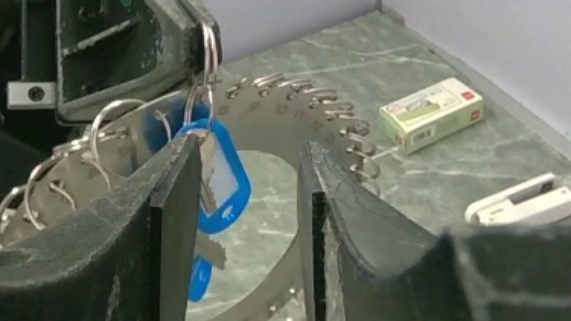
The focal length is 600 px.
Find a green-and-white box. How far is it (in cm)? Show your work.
Location: (431, 114)
Edges: (387, 134), (476, 93)
Size in pixels = √((476 - 387)² + (134 - 93)²) = 98 px
Actual size ≈ 11.7 cm
Depth = focal length × actual size / size in pixels = 600 × 11.7 / 98 = 71.6 cm
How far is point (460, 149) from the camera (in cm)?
68.8
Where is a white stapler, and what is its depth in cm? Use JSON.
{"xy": [532, 203], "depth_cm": 58.0}
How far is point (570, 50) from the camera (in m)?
0.645
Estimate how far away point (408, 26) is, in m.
0.929
